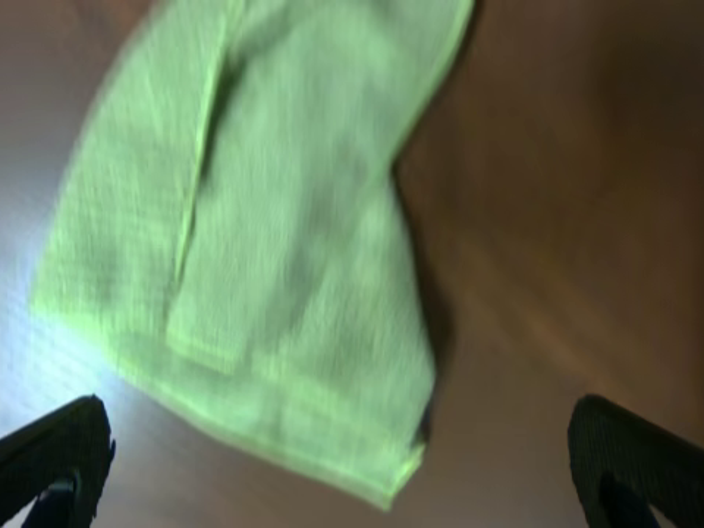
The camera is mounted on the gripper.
the spot at x=409, y=299 depth estimate: 22.5 cm.
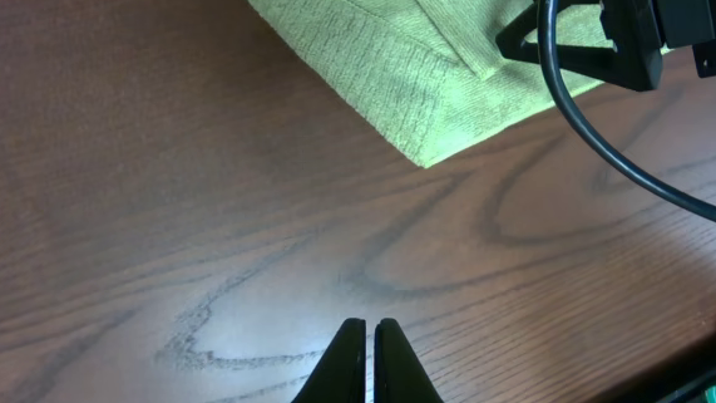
the spot at x=356, y=175 depth estimate: 25.9 cm.
